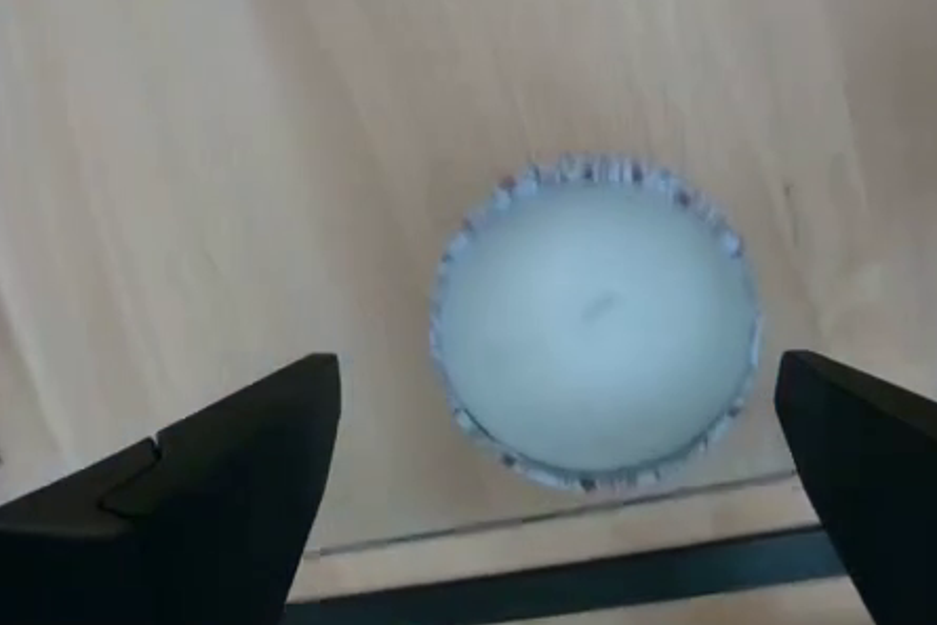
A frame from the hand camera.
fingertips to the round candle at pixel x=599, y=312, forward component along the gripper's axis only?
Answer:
0.6 in
